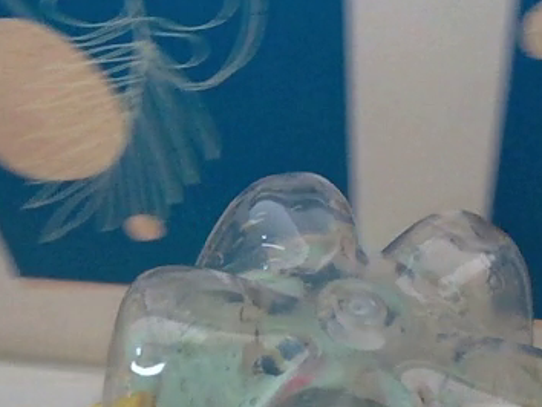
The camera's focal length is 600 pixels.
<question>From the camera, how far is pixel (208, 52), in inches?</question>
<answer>20.4 inches or so.</answer>
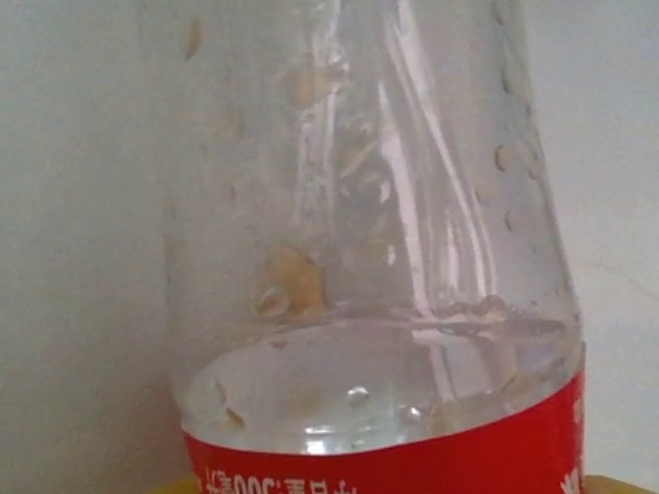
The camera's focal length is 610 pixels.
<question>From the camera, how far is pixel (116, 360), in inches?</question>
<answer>4.0 inches or so.</answer>
